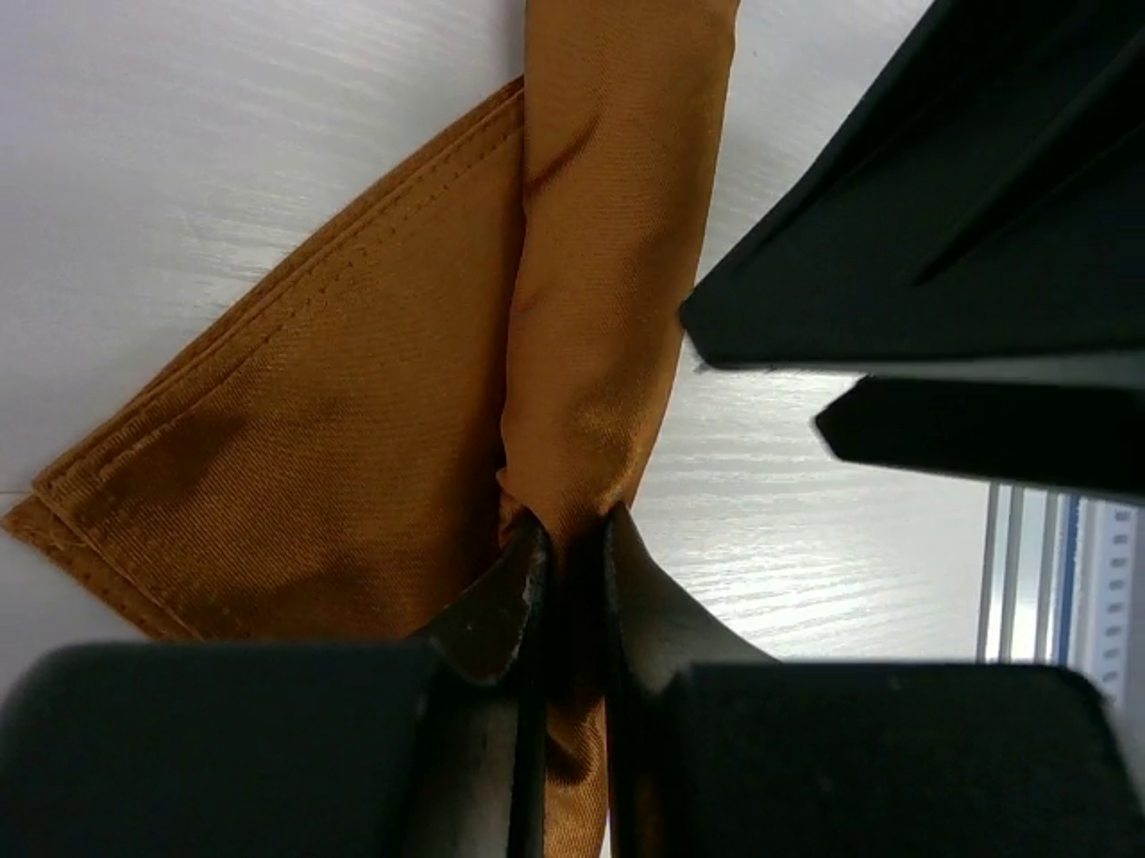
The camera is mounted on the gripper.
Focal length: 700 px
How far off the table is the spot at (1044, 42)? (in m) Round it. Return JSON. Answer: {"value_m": 0.10}
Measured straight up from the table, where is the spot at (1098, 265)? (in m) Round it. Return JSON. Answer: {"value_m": 0.10}
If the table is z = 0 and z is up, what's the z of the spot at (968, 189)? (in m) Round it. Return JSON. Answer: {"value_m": 0.09}
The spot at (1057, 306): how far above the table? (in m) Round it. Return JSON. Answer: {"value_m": 0.10}
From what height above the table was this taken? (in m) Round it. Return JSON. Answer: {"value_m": 0.14}
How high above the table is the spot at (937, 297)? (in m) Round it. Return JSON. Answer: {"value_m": 0.09}
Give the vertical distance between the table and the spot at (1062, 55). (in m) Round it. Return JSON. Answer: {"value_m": 0.10}
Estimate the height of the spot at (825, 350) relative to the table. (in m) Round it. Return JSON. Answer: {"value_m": 0.08}
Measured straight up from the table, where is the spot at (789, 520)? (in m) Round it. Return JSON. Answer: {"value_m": 0.00}
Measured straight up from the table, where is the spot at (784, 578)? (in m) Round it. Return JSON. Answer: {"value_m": 0.00}
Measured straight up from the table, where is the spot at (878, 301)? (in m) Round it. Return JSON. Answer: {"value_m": 0.08}
